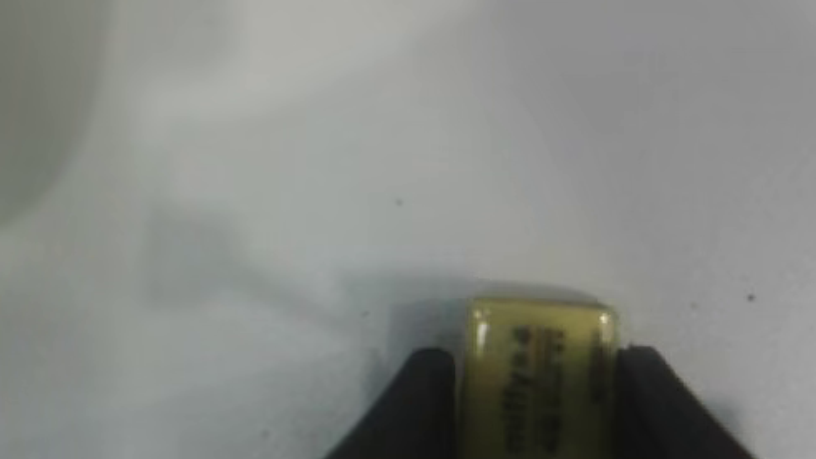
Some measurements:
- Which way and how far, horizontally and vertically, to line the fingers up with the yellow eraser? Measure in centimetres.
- Right: 0.0 centimetres and up: 0.9 centimetres
